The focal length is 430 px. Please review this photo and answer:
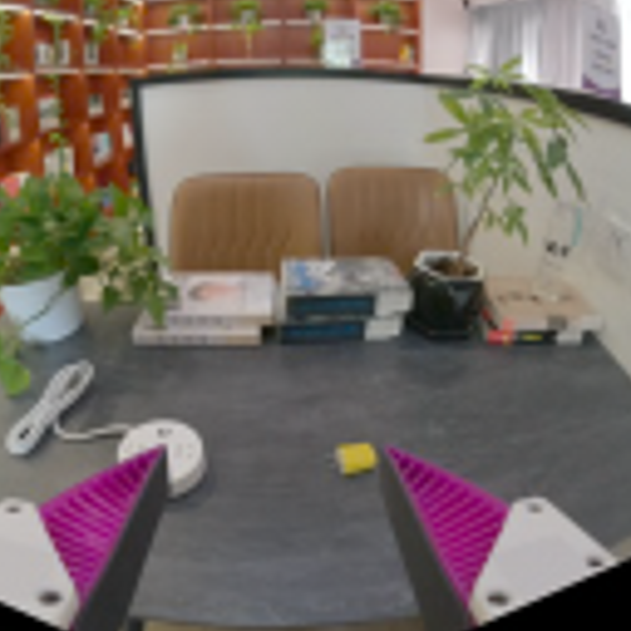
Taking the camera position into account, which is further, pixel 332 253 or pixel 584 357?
pixel 332 253

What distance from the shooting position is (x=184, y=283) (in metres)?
0.76

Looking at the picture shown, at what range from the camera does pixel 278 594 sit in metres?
0.34

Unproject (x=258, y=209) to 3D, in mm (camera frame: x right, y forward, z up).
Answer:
(-148, 1120, 282)

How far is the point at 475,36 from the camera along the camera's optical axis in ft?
12.40

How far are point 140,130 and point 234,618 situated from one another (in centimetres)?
166.1

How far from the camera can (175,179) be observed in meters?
1.60

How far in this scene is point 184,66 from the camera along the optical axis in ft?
13.70

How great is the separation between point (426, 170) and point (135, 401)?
107.5 centimetres

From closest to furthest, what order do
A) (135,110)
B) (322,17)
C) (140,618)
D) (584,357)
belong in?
(140,618), (584,357), (135,110), (322,17)

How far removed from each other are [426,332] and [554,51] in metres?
3.38

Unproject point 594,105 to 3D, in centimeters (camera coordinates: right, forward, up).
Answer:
(54.2, 60.7, 37.4)

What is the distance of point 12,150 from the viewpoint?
2082mm

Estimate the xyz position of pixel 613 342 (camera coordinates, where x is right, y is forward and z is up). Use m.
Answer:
(0.565, 0.661, -0.062)

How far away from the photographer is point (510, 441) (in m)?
0.51

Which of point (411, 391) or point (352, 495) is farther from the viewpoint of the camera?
point (411, 391)

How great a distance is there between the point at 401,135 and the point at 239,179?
0.83 metres

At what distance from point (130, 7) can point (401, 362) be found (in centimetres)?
480.7

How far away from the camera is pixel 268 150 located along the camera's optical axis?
1.59m

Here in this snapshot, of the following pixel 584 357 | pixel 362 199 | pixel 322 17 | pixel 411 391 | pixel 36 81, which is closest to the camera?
pixel 411 391

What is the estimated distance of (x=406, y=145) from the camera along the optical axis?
1.63m

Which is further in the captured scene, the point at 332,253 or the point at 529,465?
the point at 332,253

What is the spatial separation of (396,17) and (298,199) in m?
4.34
